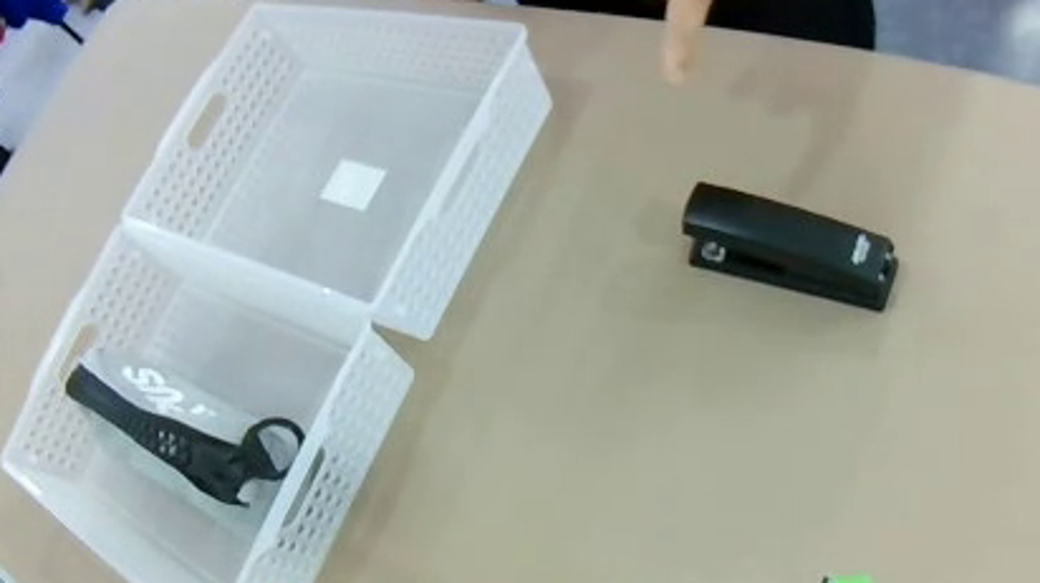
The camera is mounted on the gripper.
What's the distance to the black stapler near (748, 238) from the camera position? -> 18.7 in
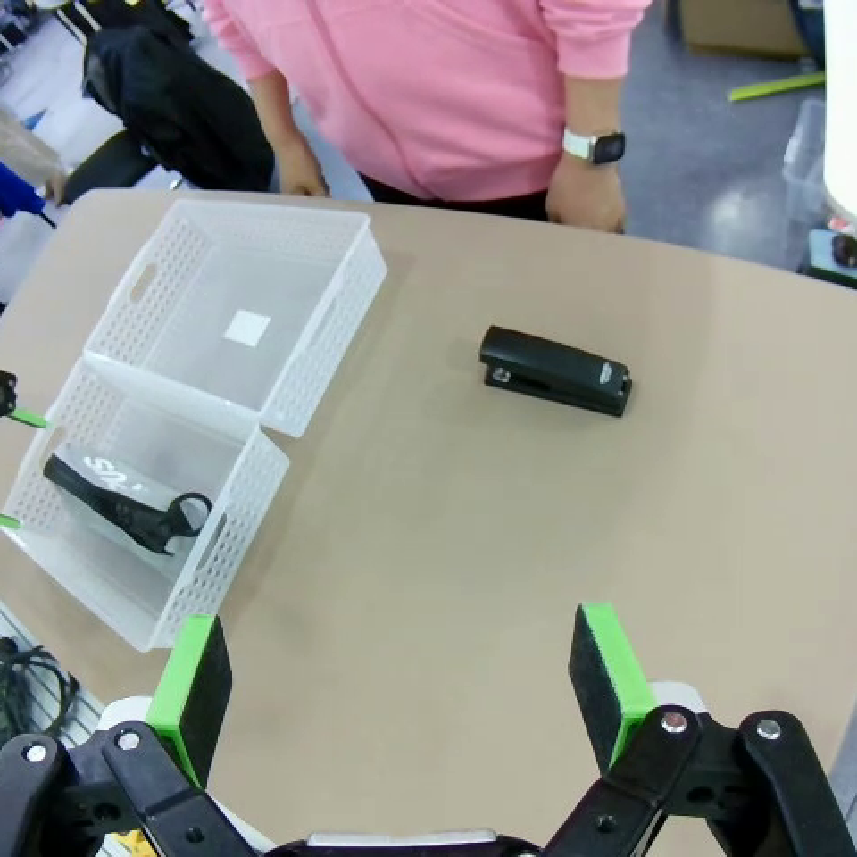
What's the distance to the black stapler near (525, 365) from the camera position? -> 18.7 in
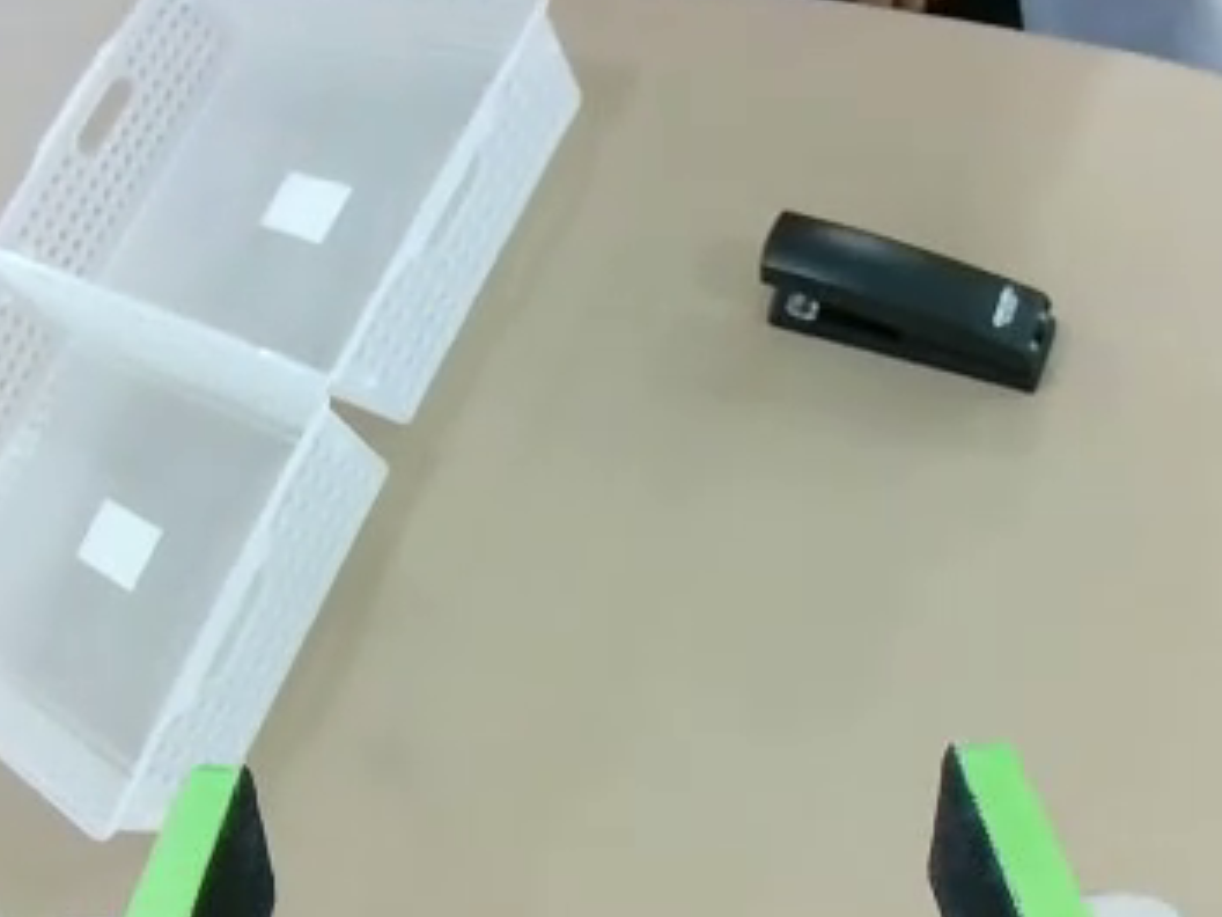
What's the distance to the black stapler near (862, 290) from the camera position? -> 18.6 in
